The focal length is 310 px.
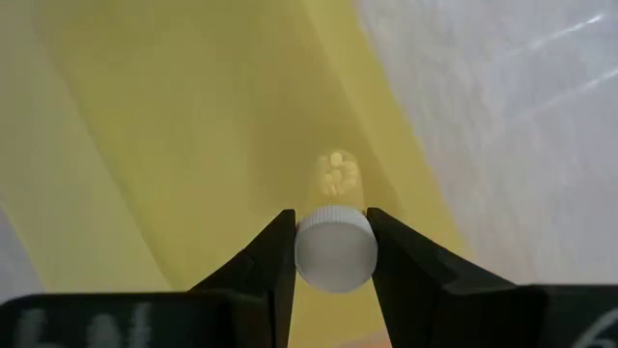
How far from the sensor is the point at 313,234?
0.093 meters

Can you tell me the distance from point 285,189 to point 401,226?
0.125 m

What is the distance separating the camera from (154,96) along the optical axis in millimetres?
211

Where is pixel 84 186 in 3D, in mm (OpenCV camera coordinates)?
(-161, 8, 222)

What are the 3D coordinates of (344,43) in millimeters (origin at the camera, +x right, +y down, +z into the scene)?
(22, -83, 198)

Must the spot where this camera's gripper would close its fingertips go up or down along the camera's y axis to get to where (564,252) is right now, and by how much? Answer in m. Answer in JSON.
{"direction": "down", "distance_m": 0.032}

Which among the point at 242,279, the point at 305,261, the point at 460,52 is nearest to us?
the point at 242,279

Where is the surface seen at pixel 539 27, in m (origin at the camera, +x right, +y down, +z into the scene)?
(0.140, -0.090, 0.187)

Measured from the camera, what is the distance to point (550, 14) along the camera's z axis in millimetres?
186

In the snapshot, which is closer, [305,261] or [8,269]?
[305,261]

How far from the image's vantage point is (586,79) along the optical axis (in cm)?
18.8

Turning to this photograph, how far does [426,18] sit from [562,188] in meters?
0.138

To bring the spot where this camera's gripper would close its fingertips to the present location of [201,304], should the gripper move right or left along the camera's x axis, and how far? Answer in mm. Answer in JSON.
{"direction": "left", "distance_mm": 23}

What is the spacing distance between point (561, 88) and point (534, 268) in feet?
0.379

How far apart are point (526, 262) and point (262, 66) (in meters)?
0.216

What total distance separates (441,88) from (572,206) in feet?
0.371

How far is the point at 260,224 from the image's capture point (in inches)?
8.39

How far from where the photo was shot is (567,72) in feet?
0.618

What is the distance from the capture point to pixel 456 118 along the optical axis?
19.6 centimetres

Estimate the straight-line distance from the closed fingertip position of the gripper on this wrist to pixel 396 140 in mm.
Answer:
110

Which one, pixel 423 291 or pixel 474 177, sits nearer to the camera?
pixel 423 291

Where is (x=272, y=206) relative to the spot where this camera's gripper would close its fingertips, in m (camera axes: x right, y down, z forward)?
(-0.035, 0.002, 0.102)

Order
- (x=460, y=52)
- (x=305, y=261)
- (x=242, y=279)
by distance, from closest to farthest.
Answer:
(x=242, y=279)
(x=305, y=261)
(x=460, y=52)

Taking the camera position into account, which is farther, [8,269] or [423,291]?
[8,269]

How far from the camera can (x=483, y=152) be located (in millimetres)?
197

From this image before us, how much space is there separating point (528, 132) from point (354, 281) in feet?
0.550

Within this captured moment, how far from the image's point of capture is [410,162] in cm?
20.1
